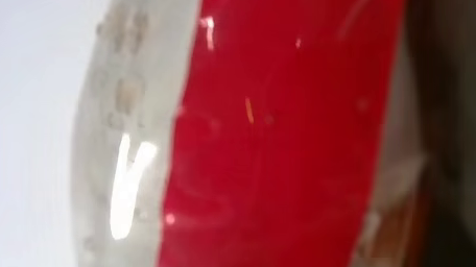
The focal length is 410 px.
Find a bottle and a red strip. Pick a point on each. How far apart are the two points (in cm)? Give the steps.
Bottle: at (335, 231), depth ≈ 9.9 cm
Red strip: at (277, 124), depth ≈ 10.3 cm
Offset across the image ≈ 3.0 cm
Depth offset = 10.3 - 9.9 = 0.4 cm
Straight-line distance = √(offset across the image² + depth offset²) = √(3.0² + 0.4²) = 3.0 cm
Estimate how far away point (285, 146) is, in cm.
10.2
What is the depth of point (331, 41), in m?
0.11
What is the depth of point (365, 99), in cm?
11.5
